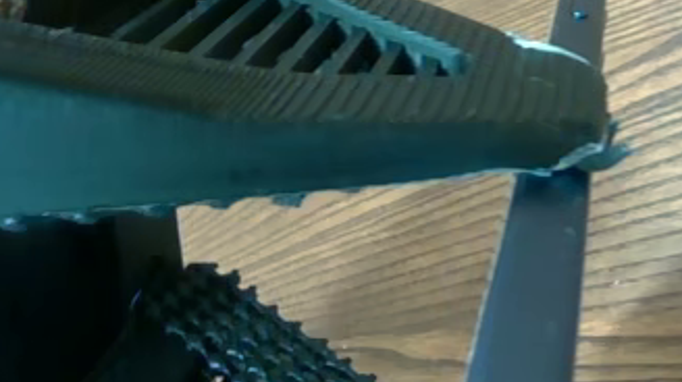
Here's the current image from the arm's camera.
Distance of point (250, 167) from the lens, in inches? The depth is 2.5 in.
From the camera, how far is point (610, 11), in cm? Roughly 29.9 cm from the viewpoint.
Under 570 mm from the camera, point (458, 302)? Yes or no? yes
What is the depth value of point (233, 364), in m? Somewhere near 0.135 m.
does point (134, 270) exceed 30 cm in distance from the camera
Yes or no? no
